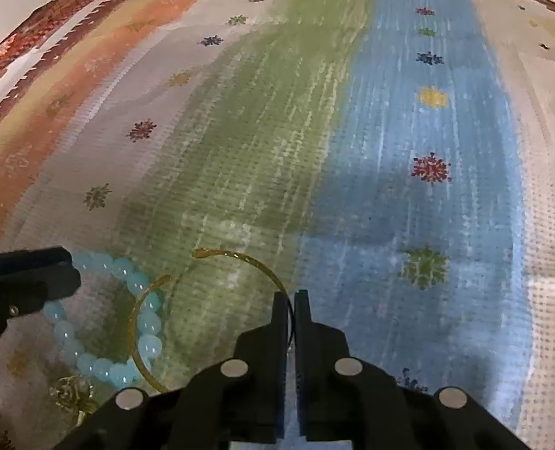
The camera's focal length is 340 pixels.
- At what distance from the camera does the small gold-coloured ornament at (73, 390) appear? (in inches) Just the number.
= 5.2
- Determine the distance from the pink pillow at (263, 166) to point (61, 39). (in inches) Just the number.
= Not found
